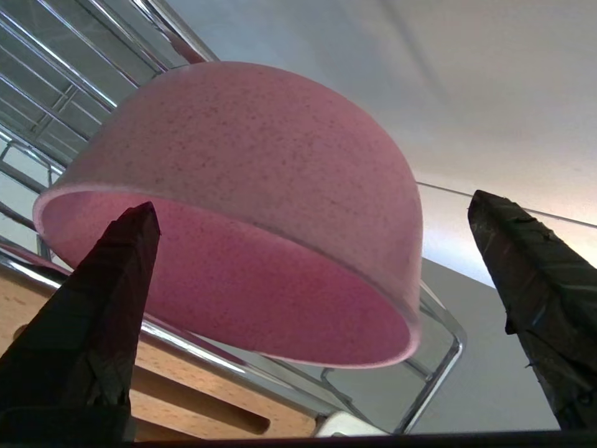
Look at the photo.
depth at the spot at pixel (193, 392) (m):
0.152
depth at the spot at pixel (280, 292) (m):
0.169
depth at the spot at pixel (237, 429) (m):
0.162
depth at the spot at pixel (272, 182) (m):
0.076
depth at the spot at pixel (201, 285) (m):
0.167
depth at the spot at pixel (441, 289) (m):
0.282
